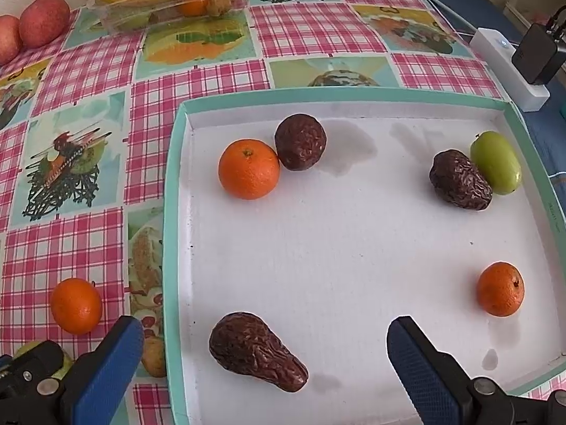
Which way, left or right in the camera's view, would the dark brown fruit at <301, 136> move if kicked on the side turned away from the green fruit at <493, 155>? Right
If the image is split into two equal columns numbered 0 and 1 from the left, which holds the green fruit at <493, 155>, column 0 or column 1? Column 1
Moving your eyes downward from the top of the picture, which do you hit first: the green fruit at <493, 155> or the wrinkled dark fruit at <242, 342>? The green fruit
